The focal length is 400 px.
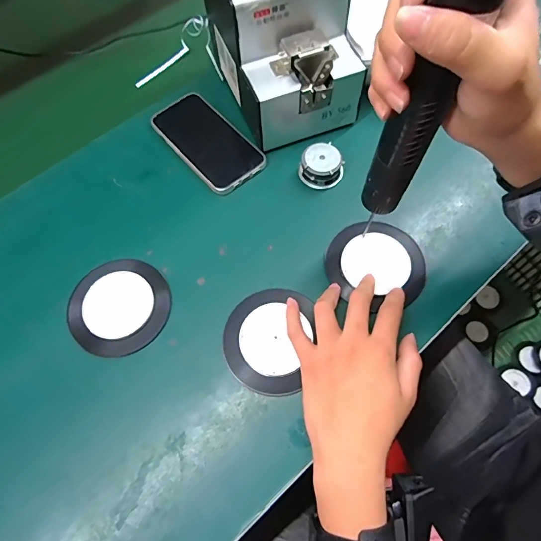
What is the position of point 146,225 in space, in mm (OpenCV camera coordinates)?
(-138, -50, 441)

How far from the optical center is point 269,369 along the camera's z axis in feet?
1.20

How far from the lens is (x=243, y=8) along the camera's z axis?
0.37m

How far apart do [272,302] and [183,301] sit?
0.09 metres

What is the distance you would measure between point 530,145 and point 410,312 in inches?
7.11

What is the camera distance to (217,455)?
0.34 meters

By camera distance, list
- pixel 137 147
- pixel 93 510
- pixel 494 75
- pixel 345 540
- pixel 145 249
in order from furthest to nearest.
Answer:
1. pixel 137 147
2. pixel 145 249
3. pixel 93 510
4. pixel 345 540
5. pixel 494 75

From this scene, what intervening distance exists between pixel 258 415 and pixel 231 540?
97 millimetres

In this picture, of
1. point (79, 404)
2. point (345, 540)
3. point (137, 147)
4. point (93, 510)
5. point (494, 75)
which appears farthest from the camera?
point (137, 147)

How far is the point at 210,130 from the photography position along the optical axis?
1.588 ft

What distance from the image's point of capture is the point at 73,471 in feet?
1.11

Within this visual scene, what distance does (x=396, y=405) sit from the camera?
12.33 inches

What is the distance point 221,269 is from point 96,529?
0.25 metres

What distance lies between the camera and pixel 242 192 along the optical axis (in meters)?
0.45

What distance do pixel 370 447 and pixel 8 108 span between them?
2.294 ft

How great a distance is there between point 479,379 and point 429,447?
0.340ft

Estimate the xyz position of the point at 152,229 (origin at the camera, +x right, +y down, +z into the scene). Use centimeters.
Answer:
(-13.0, -4.5, 43.7)

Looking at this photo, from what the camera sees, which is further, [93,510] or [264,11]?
[264,11]

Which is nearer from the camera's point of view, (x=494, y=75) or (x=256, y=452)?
(x=494, y=75)

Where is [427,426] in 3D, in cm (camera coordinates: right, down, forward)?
(19.3, 19.1, 48.6)

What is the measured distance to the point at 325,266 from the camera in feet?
1.35

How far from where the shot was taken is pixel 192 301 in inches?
15.77

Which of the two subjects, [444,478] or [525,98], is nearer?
[525,98]
